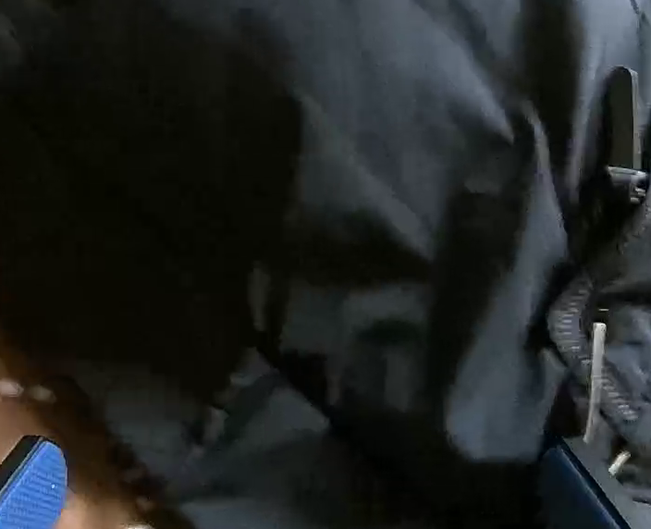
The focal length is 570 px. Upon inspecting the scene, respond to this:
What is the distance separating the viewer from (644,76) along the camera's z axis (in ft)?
0.443

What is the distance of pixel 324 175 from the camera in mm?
119

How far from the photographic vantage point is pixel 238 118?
11.7 centimetres

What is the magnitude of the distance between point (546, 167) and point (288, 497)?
0.092 meters

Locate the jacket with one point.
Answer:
[313, 99]

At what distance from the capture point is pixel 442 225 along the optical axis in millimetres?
120

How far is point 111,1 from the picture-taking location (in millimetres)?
120

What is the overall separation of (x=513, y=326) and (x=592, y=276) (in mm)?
24

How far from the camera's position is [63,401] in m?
0.122

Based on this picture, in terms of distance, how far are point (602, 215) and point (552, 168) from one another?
0.018 metres

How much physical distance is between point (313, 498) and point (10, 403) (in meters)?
0.072

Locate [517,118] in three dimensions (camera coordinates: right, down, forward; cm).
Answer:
(4.4, -3.3, 12.2)

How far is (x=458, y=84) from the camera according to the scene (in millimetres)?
120

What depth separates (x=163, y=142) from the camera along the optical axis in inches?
4.76

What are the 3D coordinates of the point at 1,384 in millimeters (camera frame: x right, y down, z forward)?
(-76, 28, 116)
